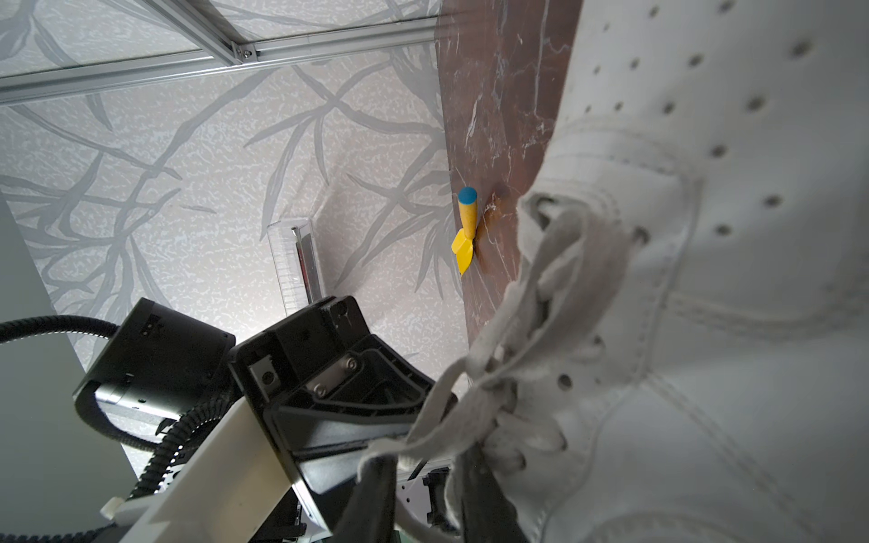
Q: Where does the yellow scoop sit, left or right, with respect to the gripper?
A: right
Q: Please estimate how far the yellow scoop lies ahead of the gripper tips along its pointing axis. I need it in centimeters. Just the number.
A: 37
